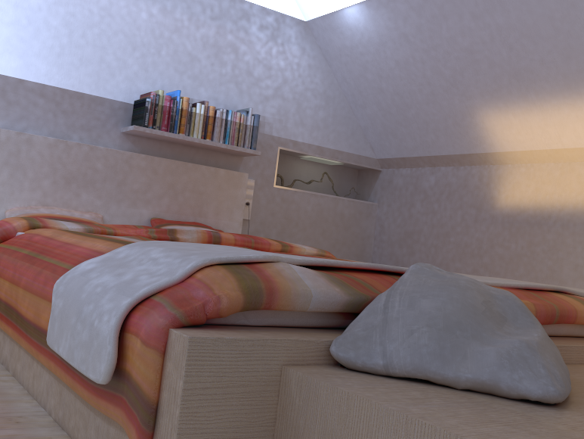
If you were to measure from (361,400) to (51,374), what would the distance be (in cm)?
109

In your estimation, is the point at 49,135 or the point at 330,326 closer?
the point at 330,326

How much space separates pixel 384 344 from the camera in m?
1.36

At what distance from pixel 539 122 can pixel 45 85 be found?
9.77 feet

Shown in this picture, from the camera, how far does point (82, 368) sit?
143cm

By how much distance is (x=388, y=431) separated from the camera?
107 cm

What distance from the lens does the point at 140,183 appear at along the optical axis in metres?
4.22

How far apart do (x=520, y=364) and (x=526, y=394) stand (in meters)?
0.06

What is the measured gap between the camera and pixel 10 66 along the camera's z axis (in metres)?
3.85

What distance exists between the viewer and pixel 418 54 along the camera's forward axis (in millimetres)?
4422

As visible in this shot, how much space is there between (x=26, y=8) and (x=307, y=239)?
8.13 ft

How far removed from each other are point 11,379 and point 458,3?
3.15m

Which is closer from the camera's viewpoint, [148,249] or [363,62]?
[148,249]

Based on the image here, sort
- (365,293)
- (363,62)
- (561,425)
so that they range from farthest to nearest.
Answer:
(363,62) > (365,293) > (561,425)

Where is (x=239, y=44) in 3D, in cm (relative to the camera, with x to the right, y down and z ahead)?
(-37, -123, 470)

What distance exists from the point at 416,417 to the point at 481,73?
3481 mm

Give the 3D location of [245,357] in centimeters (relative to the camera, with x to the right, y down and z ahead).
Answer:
(-9, 26, 128)

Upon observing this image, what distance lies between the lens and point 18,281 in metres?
2.16

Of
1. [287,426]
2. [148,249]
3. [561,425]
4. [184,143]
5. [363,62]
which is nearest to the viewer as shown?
[561,425]

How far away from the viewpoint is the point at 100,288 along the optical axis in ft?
5.02

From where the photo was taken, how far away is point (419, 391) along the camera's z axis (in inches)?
48.8

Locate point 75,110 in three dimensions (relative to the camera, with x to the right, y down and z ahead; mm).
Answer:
(-1324, -662, 4071)

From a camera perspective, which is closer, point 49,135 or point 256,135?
point 49,135
